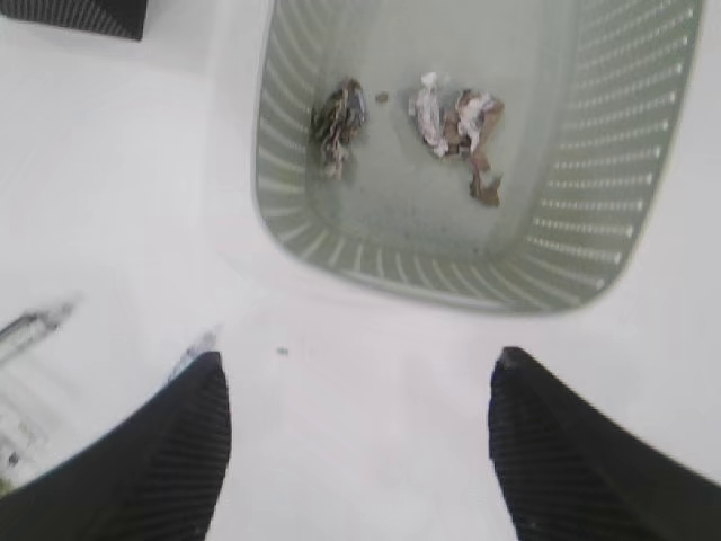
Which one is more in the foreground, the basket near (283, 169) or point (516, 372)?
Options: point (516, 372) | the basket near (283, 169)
point (516, 372)
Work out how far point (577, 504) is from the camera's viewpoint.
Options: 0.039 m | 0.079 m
0.079 m
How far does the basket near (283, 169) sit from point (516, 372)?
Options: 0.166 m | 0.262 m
0.166 m
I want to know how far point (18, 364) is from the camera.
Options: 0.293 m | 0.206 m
0.293 m
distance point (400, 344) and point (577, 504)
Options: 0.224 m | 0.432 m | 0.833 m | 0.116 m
0.224 m
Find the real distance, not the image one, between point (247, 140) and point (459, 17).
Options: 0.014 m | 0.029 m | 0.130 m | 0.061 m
0.130 m
